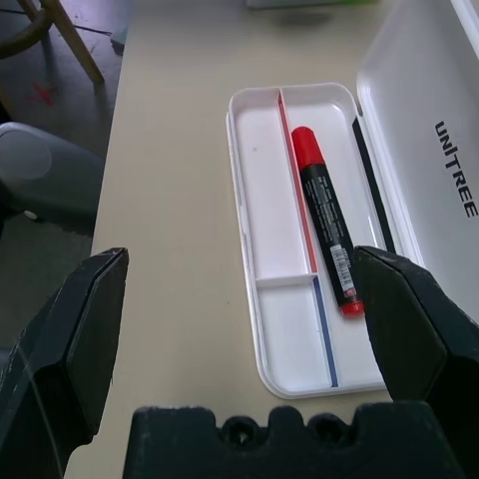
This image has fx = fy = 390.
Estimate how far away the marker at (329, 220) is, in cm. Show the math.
Real span ≈ 1.7 cm
Opposite edges: (314, 225), (342, 217)
Apparent span = √((342 − 314)² + (225 − 217)²) = 29 px
Distance from the camera = focal length × real span ÷ apparent span = 390 × 1.7 ÷ 29 = 22.9 cm
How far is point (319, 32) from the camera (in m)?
0.307
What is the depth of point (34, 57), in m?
1.334
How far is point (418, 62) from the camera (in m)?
0.212
